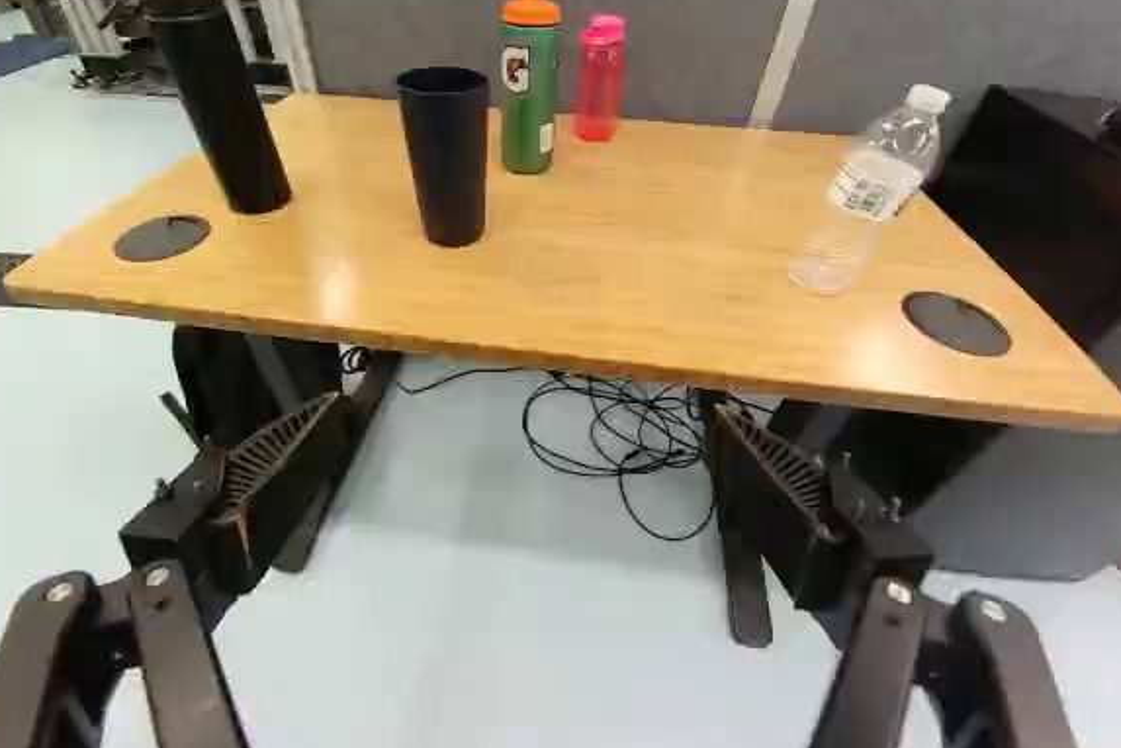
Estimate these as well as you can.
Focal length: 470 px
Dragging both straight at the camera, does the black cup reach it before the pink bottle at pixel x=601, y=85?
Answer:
yes
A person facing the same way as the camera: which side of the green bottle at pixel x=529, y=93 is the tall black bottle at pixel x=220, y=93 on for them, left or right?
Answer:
left
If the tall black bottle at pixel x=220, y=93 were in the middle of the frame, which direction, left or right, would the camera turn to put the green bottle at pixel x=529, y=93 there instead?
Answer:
right
